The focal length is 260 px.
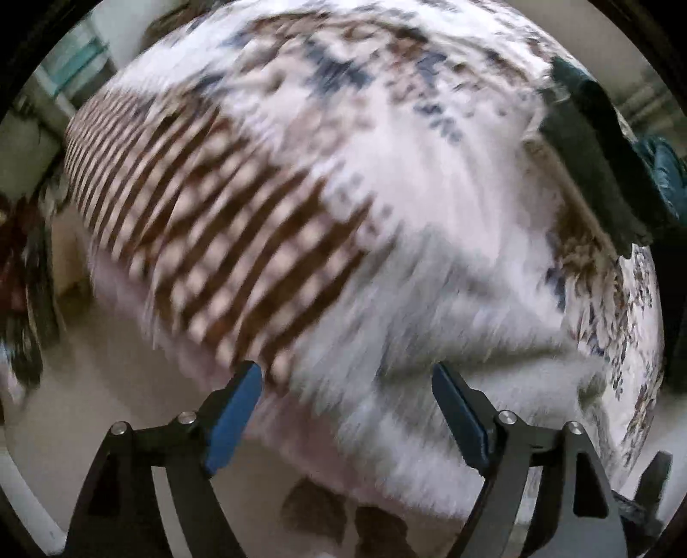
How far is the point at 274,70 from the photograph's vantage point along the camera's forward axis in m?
0.247

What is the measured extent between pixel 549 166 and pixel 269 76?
43.8cm

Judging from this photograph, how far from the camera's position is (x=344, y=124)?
248 mm

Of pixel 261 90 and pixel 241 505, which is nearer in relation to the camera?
pixel 261 90

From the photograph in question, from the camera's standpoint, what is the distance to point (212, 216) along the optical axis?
0.206m

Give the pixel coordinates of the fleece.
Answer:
(463, 344)

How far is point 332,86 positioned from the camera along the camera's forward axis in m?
0.255

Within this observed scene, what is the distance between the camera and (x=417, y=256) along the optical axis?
232mm

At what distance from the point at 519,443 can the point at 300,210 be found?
0.221 metres

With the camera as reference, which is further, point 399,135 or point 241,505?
point 241,505

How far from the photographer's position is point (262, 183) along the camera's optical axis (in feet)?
0.718

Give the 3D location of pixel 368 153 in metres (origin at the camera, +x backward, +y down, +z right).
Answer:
(-0.245, -0.141, 0.022)

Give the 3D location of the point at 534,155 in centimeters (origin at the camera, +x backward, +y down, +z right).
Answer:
(-29.7, -21.6, 29.7)

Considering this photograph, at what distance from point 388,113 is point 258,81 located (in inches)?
6.71

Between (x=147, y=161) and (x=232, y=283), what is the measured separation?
0.186m

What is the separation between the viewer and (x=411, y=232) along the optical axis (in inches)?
9.29

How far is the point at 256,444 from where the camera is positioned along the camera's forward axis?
2.159 feet
